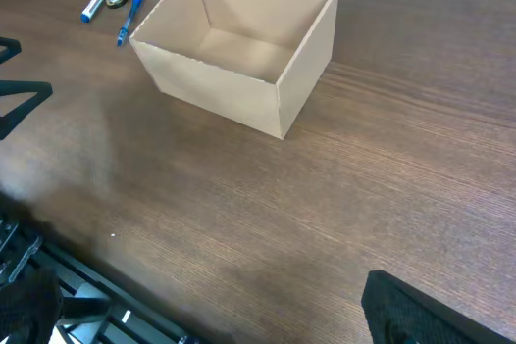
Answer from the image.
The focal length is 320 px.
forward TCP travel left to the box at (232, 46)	42.0 centimetres
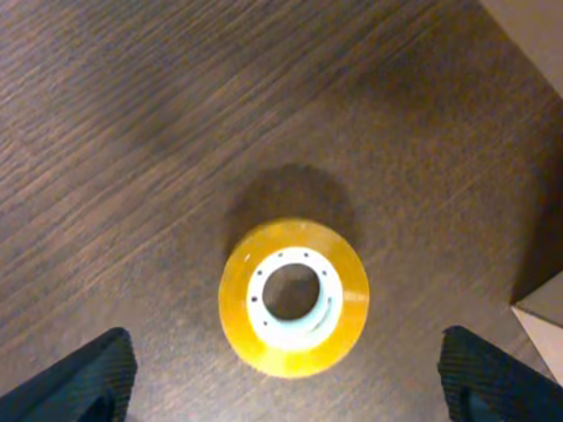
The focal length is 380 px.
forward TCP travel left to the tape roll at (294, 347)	3.2 centimetres
